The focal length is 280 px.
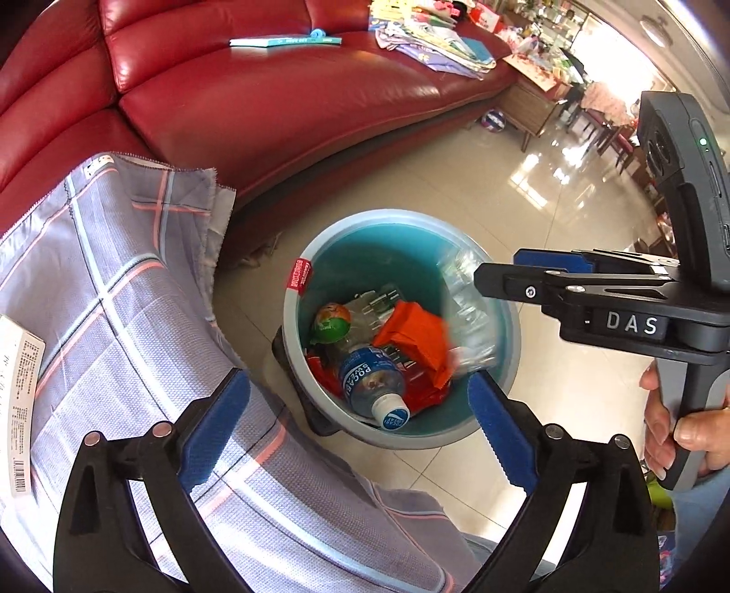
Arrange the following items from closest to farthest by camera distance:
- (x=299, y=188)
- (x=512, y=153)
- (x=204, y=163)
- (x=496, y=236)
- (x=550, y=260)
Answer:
(x=550, y=260)
(x=204, y=163)
(x=299, y=188)
(x=496, y=236)
(x=512, y=153)

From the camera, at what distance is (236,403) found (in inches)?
3.79

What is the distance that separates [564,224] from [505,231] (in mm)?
530

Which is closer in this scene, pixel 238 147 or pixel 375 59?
pixel 238 147

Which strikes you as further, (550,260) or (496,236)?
(496,236)

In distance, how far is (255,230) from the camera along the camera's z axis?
0.530 metres

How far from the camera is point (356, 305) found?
15.37 inches

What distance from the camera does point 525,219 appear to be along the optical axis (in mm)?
1043

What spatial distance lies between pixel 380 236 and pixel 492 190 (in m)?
1.032

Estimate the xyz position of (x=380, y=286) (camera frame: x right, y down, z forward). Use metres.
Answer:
(0.032, -0.015, 0.394)

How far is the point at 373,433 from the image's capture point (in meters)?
0.194

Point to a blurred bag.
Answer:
[469, 314]

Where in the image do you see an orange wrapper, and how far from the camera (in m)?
(418, 335), 0.301 m

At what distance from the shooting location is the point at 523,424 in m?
0.069

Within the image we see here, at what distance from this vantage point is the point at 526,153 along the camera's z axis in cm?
138.9

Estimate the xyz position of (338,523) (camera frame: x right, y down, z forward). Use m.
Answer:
(-0.011, 0.125, 0.118)

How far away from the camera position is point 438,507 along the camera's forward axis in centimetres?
27.7

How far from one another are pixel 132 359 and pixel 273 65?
25.27 inches

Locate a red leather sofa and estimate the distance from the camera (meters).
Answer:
(273, 104), 0.392 meters

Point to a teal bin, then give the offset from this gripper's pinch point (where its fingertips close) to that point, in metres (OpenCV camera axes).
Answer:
(402, 217), offset (0.047, -0.118, 0.155)

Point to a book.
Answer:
(283, 40)

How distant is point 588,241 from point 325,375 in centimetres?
159.3

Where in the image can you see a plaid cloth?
[113, 283]
